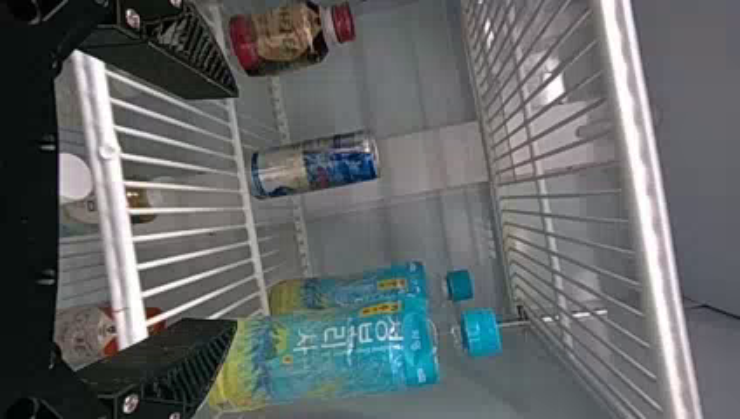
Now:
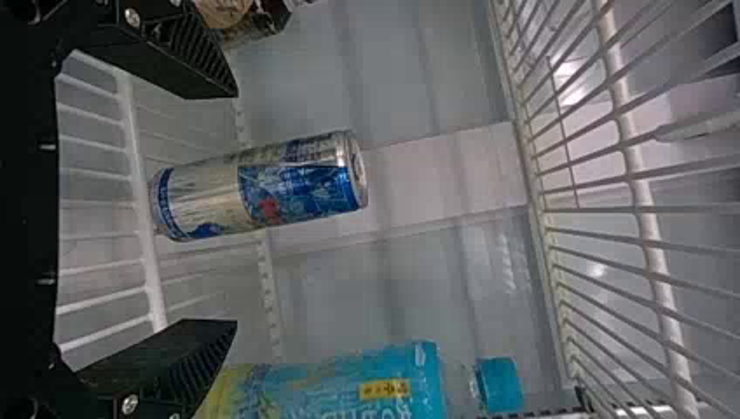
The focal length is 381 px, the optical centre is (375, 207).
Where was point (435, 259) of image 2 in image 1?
[423, 220]
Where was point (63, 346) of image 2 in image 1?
[219, 248]
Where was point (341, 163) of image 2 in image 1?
[367, 149]
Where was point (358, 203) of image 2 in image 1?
[376, 175]
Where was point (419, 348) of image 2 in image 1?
[412, 263]
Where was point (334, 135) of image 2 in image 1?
[363, 132]
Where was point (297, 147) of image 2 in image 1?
[339, 139]
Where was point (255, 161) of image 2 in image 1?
[313, 148]
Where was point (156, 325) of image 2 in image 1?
[252, 247]
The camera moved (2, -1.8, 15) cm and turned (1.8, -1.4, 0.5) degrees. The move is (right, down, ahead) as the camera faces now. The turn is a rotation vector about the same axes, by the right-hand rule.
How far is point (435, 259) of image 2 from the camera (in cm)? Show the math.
In image 1: (423, 220)
Lens distortion: small
Corrected for the turn = (423, 220) rotated by (-1.8, 1.4, -0.5) degrees = (433, 232)
Shift in y = 232 - 259 = -27 px
Pixels from centre = 232 - 207 = 25 px
Depth = (focal length * move down - pixels from centre * move ahead) / shift = (381 * (-1.8) - 25 * 15) / (-27) = (-685.8 - 375) / (-27) = -1060.8 / (-27) = 39.3 cm
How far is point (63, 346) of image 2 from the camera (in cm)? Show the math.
In image 1: (219, 248)
Lens distortion: small
Corrected for the turn = (219, 248) rotated by (-1.8, 1.4, -0.5) degrees = (230, 261)
Shift in x = 230 - 63 = 167 px
Pixels from centre = 230 - 375 = -145 px
Depth = (focal length * move right - pixels from centre * move ahead) / shift = (381 * 2 - (-145) * 15) / 167 = (762 - (-2175)) / 167 = 2937 / 167 = 17.6 cm
